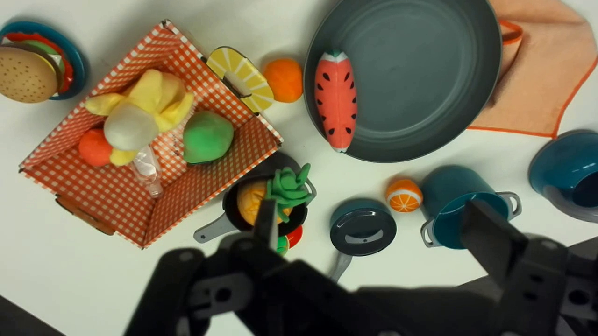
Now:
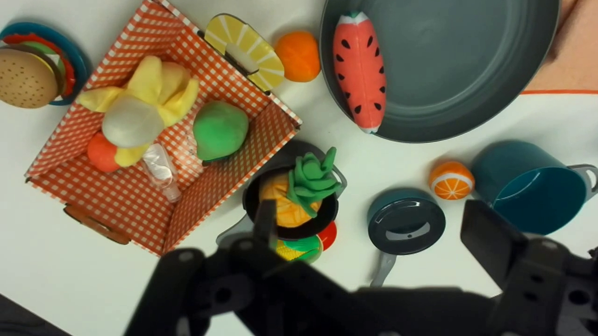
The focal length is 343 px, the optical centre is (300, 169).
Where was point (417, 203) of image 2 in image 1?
[373, 213]
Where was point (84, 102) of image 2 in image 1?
[90, 107]
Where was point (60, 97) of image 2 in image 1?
[57, 93]
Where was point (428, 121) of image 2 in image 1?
[389, 144]
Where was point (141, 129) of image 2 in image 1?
[140, 135]
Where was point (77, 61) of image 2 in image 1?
[76, 62]
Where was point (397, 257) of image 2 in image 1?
[352, 258]
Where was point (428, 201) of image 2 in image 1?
[383, 212]
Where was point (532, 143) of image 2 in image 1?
[472, 169]
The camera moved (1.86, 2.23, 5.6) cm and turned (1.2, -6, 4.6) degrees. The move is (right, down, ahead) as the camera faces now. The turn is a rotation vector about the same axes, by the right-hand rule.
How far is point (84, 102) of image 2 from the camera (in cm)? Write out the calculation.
Match in image 1: (90, 107)
Lens distortion: small
Corrected for the turn = (90, 107) rotated by (-1.2, 6, -4.6) degrees = (133, 132)
Shift in x = 133 − 84 = 49 px
Pixels from centre = 133 − 300 = -167 px
Depth = (focal length × move right − pixels from centre × move ahead) ÷ shift = (343 × 1.86 − (-167) × 5.6) ÷ 49 = (637.98 − (-935.2)) ÷ 49 = 1573.18 ÷ 49 = 32.1 cm
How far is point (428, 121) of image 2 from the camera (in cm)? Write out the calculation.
Match in image 1: (389, 144)
Lens distortion: small
Corrected for the turn = (389, 144) rotated by (-1.2, 6, -4.6) degrees = (426, 142)
Shift in y = 142 − 121 = 21 px
Pixels from centre = 142 − 169 = -27 px
Depth = (focal length × move down − pixels from centre × move ahead) ÷ shift = (343 × 2.23 − (-27) × 5.6) ÷ 21 = (764.89 − (-151.2)) ÷ 21 = 916.09 ÷ 21 = 43.6 cm
